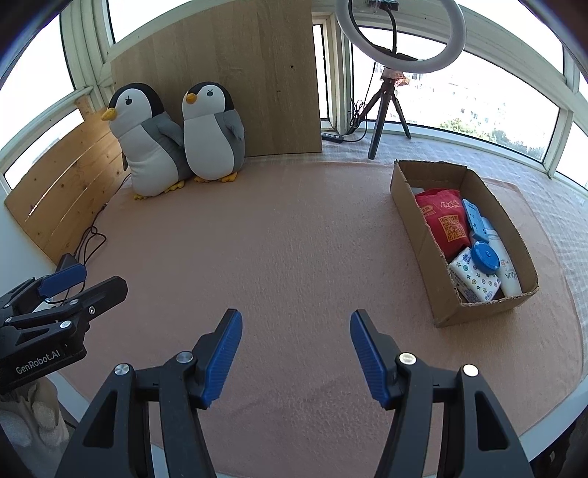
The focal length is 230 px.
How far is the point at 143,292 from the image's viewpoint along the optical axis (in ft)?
0.976

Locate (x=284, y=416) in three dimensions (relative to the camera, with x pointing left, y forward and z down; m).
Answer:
(0.011, 0.189, 0.165)

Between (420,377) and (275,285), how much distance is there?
0.235m

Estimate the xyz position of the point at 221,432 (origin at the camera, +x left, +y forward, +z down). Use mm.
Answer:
(79, 179, 191)

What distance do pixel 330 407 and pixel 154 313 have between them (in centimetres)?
26.4

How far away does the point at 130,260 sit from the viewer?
34.3cm

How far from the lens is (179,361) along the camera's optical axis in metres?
0.071

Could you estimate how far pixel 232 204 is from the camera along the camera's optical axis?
393 mm

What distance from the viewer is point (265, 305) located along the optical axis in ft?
0.884

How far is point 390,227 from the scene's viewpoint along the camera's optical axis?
32.1 centimetres

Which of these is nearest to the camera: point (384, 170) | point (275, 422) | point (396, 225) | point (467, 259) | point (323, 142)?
point (275, 422)

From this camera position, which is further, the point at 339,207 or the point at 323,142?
the point at 323,142

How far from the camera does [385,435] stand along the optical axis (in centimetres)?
16.2

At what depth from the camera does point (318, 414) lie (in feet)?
0.616

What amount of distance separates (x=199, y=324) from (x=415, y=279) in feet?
0.936

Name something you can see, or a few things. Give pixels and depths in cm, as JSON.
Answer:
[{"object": "red packet", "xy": [446, 220], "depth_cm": 25.3}, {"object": "box", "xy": [419, 235], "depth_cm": 26.2}]

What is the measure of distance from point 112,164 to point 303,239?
67.1 centimetres

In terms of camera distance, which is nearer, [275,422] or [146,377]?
[146,377]
